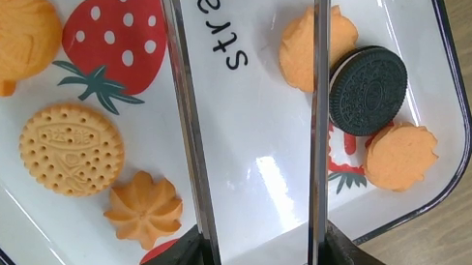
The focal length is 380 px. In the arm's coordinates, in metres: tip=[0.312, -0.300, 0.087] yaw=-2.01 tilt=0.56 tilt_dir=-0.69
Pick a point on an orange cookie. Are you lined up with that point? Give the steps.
Orange cookie: pixel (73, 152)
Going straight down, the gripper lands at: (245, 172)
Offset right in the image ≈ -0.087 m
Offset up in the image ≈ 0.020 m
Image right, in the arm's axes = (cos(yaw), sin(yaw)) = (cos(-2.01), sin(-2.01)) = (-0.425, -0.905)
Image up, in the arm's axes = (-sin(yaw), cos(yaw)) = (0.905, -0.425)
Move = offset right * image right + offset up * image up = -0.087 * (-0.425, -0.905) + 0.020 * (0.905, -0.425) = (0.055, 0.070) m
Goal = tip + move = (0.312, -0.300) + (0.055, 0.070) = (0.367, -0.230) m
Distance to move = sqrt(0.055^2 + 0.070^2) = 0.089 m
Lined up (within 0.02 m)? 0.089 >= 0.02, so no
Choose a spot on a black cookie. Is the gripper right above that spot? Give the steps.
Black cookie: pixel (368, 76)
Going straight down, the gripper lands at: (245, 172)
Offset right in the image ≈ 0.060 m
Offset up in the image ≈ 0.054 m
Image right, in the arm's axes = (cos(yaw), sin(yaw)) = (cos(-2.01), sin(-2.01)) = (-0.425, -0.905)
Image up, in the arm's axes = (-sin(yaw), cos(yaw)) = (0.905, -0.425)
Move = offset right * image right + offset up * image up = 0.060 * (-0.425, -0.905) + 0.054 * (0.905, -0.425) = (0.023, -0.077) m
Goal = tip + move = (0.312, -0.300) + (0.023, -0.077) = (0.335, -0.377) m
Distance to move = sqrt(0.023^2 + (-0.077)^2) = 0.080 m
Lined up (within 0.02 m)? 0.080 >= 0.02, so no
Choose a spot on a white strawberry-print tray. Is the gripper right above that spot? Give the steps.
White strawberry-print tray: pixel (55, 241)
Going straight down, the gripper lands at: (245, 172)
Offset right in the image ≈ -0.110 m
Offset up in the image ≈ -0.034 m
Image right, in the arm's axes = (cos(yaw), sin(yaw)) = (cos(-2.01), sin(-2.01)) = (-0.425, -0.905)
Image up, in the arm's axes = (-sin(yaw), cos(yaw)) = (0.905, -0.425)
Move = offset right * image right + offset up * image up = -0.110 * (-0.425, -0.905) + (-0.034) * (0.905, -0.425) = (0.016, 0.114) m
Goal = tip + move = (0.312, -0.300) + (0.016, 0.114) = (0.328, -0.186) m
Distance to move = sqrt(0.016^2 + 0.114^2) = 0.115 m
Lined up (within 0.02 m)? 0.115 >= 0.02, so no
